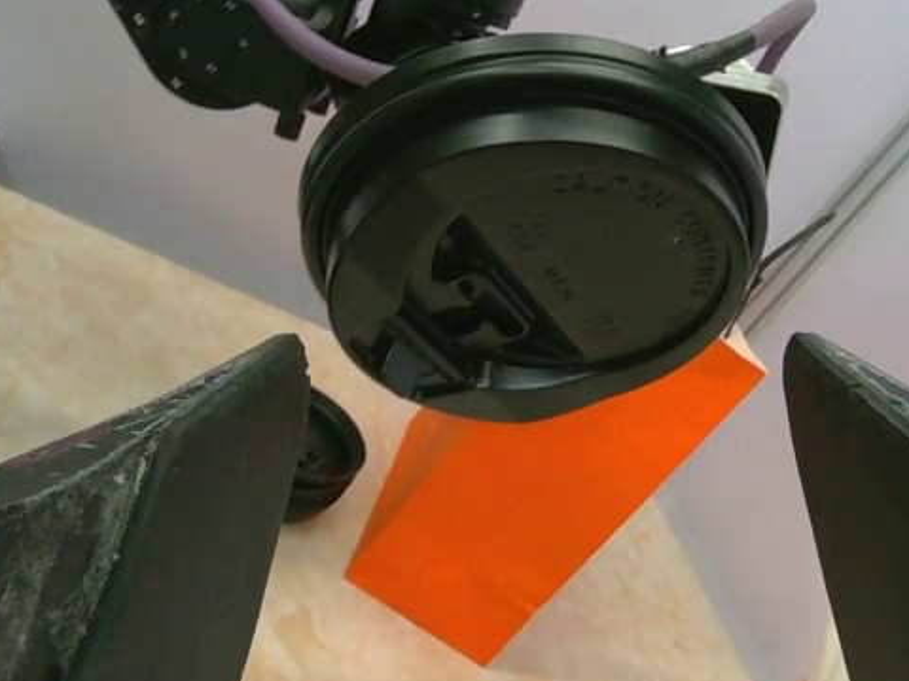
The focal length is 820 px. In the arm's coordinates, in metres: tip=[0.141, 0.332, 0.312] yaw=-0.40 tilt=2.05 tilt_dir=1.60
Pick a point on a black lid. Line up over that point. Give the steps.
Black lid: pixel (531, 220)
Going straight down, the gripper lands at: (546, 358)
Offset right in the picture ≈ -0.019 m
Offset up in the picture ≈ -0.006 m (as if seen from straight overhead; perspective puts the point's pixel above the landing spot)
Picture right, in the arm's axes = (cos(yaw), sin(yaw)) = (cos(-0.40), sin(-0.40)) = (0.921, -0.389)
Picture up, in the arm's axes = (-sin(yaw), cos(yaw)) = (0.389, 0.921)
Move = offset right * picture right + offset up * picture up = -0.019 * (0.921, -0.389) + (-0.006) * (0.389, 0.921) = (-0.020, 0.002) m
Goal = tip + move = (0.141, 0.332) + (-0.020, 0.002) = (0.121, 0.334) m
Length of the move = sqrt((-0.020)^2 + 0.002^2) = 0.02010 m
Lined up before moving (within 0.02 m)? 0.02010 >= 0.02, so no
